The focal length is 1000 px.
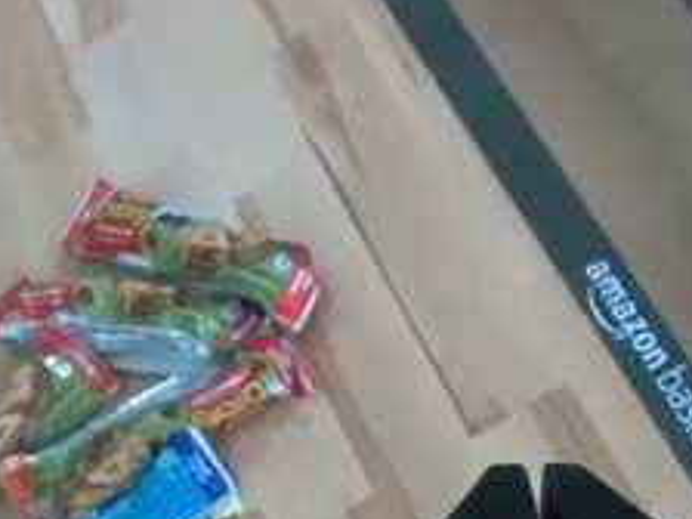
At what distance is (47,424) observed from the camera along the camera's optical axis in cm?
43.0

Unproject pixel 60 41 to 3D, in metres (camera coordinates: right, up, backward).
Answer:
(-0.143, 0.110, -0.542)

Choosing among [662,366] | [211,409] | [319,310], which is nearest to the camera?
[662,366]

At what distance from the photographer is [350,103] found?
469 mm

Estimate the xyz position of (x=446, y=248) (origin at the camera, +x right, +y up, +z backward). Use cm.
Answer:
(4.3, 0.4, -42.1)

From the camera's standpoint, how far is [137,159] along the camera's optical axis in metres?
0.494

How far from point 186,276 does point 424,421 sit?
120 millimetres

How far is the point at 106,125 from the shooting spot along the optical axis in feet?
1.669

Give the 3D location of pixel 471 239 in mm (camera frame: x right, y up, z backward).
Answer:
(53, 8, -420)

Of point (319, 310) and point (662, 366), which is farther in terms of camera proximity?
point (319, 310)

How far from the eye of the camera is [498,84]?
448mm

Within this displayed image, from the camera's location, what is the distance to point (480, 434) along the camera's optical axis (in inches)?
15.08

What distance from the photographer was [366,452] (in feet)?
1.295

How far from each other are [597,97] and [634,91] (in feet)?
0.052

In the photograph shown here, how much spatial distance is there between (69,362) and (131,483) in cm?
6.4

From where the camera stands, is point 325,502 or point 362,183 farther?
point 362,183

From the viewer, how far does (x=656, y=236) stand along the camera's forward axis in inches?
15.52

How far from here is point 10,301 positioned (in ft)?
1.506

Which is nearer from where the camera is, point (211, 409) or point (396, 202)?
point (211, 409)

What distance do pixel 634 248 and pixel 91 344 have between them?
232 mm

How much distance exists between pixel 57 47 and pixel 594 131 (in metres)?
0.282

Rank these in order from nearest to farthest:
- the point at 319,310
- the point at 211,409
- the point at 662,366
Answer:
the point at 662,366
the point at 211,409
the point at 319,310
